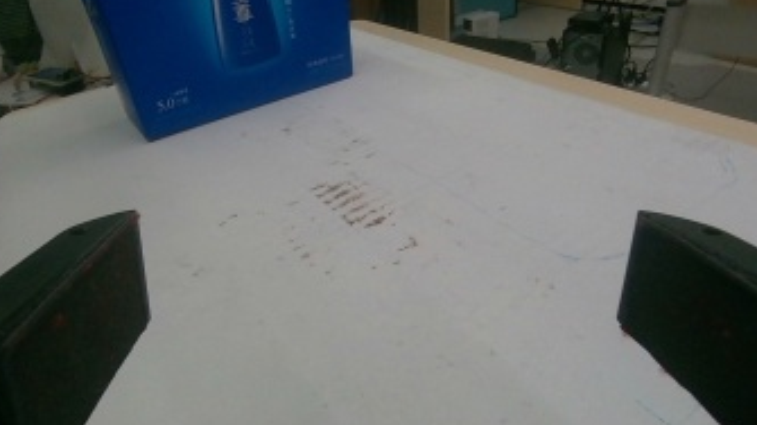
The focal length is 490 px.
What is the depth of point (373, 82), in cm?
56.8
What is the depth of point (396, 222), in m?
0.338
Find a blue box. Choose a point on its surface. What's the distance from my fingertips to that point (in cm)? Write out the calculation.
Where the fingertips would meet: pixel (375, 227), depth ≈ 11.2 cm
Blue box: pixel (218, 12), depth ≈ 48.0 cm
Ahead = object depth − fingertip depth = 48.0 − 11.2 = 36.8 cm
Right of the fingertips ≈ -12.4 cm
Down from the fingertips ≈ -18.9 cm
Distance = √(ahead² + right² + down²) = √(36.8² + (-12.4)² + (-18.9)²) = 43.2 cm
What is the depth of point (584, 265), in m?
0.278
